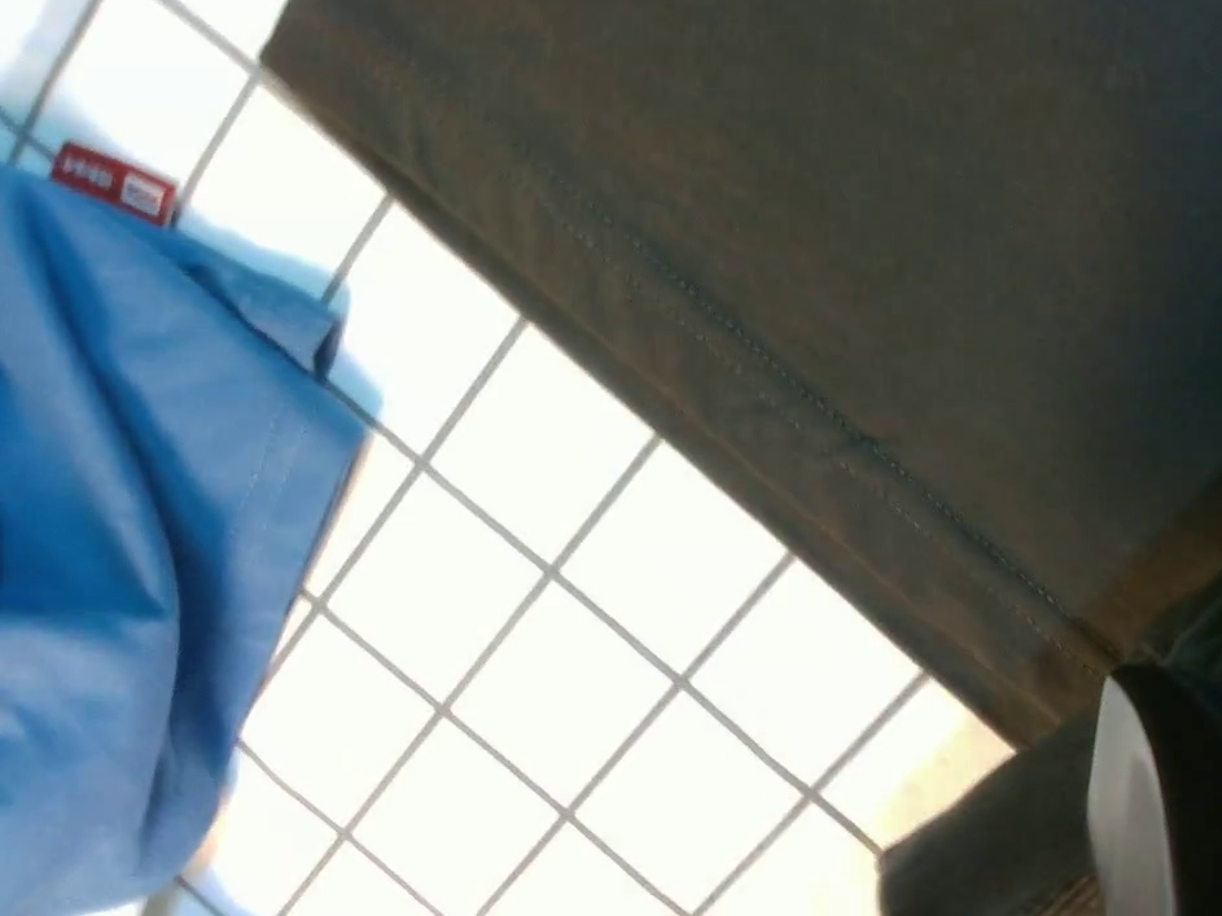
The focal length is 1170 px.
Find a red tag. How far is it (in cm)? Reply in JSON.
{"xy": [110, 184], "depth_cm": 26.3}
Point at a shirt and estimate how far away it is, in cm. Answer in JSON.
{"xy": [890, 242], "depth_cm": 22.5}
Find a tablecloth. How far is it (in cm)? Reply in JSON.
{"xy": [539, 683], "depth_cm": 27.1}
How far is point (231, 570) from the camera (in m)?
0.268
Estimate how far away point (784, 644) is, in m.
0.256
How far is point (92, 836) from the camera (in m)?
0.261
